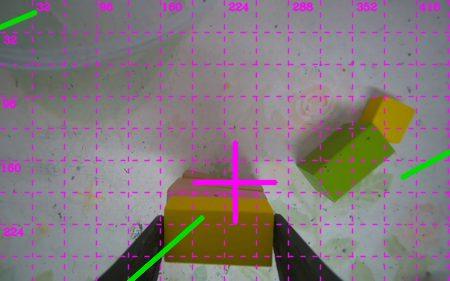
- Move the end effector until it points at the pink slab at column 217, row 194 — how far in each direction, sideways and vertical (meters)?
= left: 0.000, then up: 0.009
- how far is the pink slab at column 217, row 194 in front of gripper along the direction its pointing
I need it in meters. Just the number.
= 0.016
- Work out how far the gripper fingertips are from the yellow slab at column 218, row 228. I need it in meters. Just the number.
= 0.008
